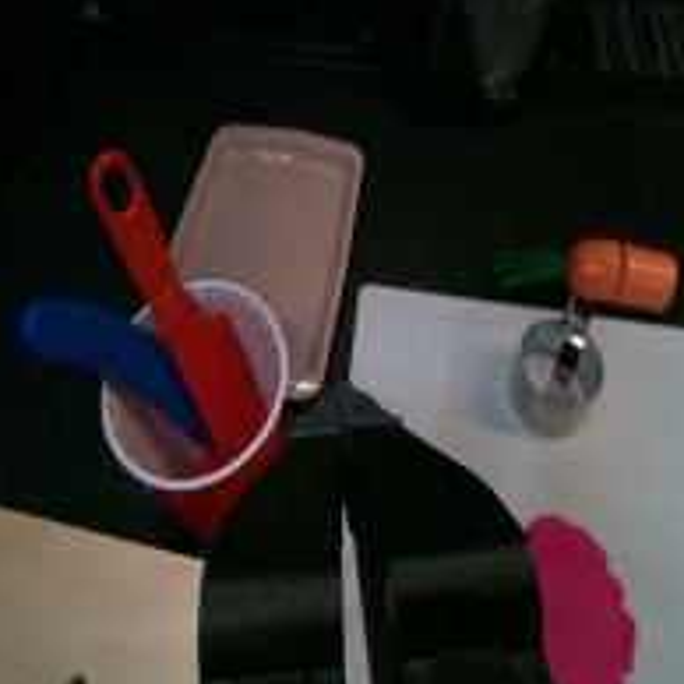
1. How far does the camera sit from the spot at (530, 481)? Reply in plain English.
From the lens, the spot at (530, 481) is about 36.6 cm away.
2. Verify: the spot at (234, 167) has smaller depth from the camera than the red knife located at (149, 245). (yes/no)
no
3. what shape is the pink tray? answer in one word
rectangular
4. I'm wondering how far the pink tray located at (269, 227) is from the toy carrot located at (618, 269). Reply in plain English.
Between the toy carrot located at (618, 269) and the pink tray located at (269, 227), the distance is 26.9 cm.
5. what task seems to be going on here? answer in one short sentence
it looks like a gripper is working with play dough and toy kitchen tools.
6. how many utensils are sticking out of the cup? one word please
two
